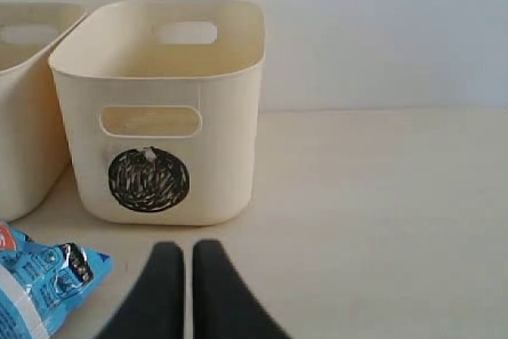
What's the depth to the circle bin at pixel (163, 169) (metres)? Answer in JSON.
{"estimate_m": 0.454}

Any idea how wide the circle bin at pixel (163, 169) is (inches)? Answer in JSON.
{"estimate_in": 6.1}

